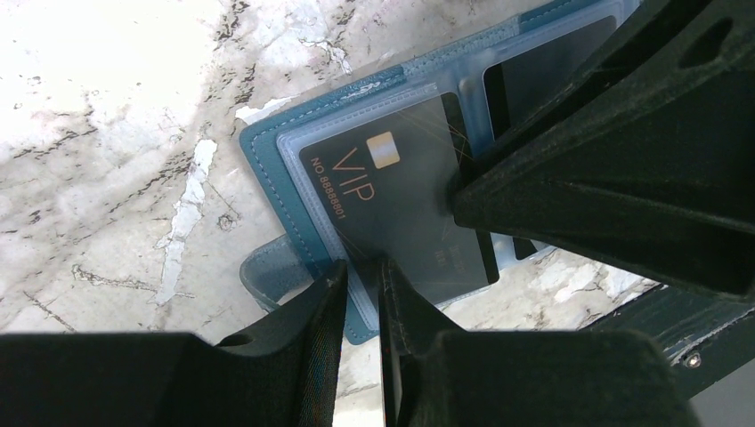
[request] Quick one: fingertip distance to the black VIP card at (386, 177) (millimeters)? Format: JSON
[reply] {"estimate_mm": 36}
